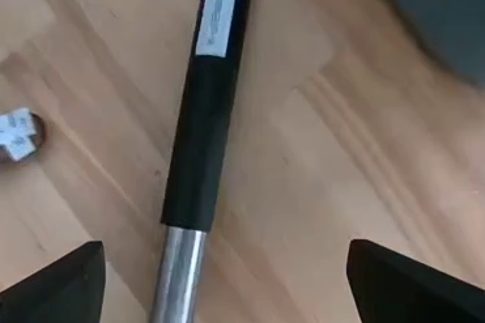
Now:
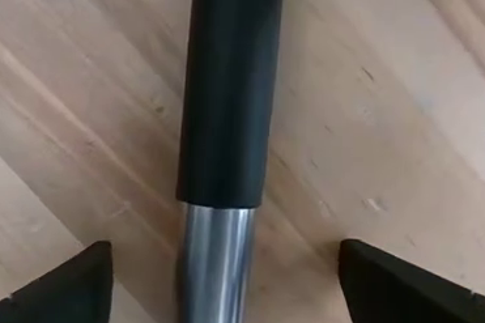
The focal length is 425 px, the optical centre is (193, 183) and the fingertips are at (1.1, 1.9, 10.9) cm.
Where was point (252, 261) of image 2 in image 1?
[205, 267]
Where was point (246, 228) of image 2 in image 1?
[202, 243]
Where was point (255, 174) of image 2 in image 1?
[207, 214]
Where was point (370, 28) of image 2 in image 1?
[288, 134]
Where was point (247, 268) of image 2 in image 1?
[201, 270]
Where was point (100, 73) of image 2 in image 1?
[123, 148]
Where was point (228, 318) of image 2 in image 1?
[186, 300]
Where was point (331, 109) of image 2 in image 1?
[262, 181]
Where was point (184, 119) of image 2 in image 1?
[169, 174]
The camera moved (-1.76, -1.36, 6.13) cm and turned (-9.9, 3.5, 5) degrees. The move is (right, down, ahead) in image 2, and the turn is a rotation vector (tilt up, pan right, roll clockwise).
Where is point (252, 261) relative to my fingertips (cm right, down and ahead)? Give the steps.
Same point in image 1: (205, 267)
Lens distortion: small
With the camera's turn undone = (205, 267) rotated by (9.9, -3.5, -5) degrees = (183, 192)
Disparity in x = 183 - 252 = -69 px
Pixels from centre = 183 - 193 = -10 px
Depth = (focal length * move right - pixels from centre * move ahead) / disparity = (425 * (-1.76) - (-10) * 6.13) / (-69) = (-748 - (-61.3)) / (-69) = -686.7 / (-69) = 10.0 cm
Right of the camera = (x - centre x) * depth / focal length = (252 - 193) * 10.0 / 425 = 1.4 cm
Down from the camera = (y - centre y) * depth / focal length = (261 - 183) * 10.0 / 425 = 1.8 cm
From the fingertips = (right, down, depth) - fingertips = (1.4, 1.8, 10.0) - (1.1, 1.9, 10.9) = (0.3, -0.1, -0.9) cm
Between the fingers? yes
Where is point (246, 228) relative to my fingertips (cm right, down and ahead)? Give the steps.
Same point in image 1: (202, 243)
Lens distortion: small
With the camera's turn undone = (202, 243) rotated by (9.9, -3.5, -5) degrees = (178, 169)
Disparity in x = 178 - 246 = -68 px
Pixels from centre = 178 - 193 = -15 px
Depth = (focal length * move right - pixels from centre * move ahead) / disparity = (425 * (-1.76) - (-15) * 6.13) / (-68) = (-748 - (-91.95)) / (-68) = -656.05 / (-68) = 9.6 cm
Right of the camera = (x - centre x) * depth / focal length = (246 - 193) * 9.6 / 425 = 1.2 cm
Down from the camera = (y - centre y) * depth / focal length = (228 - 183) * 9.6 / 425 = 1.0 cm
From the fingertips = (right, down, depth) - fingertips = (1.2, 1.0, 9.6) - (1.1, 1.9, 10.9) = (0.1, -0.9, -1.3) cm
Between the fingers? maybe
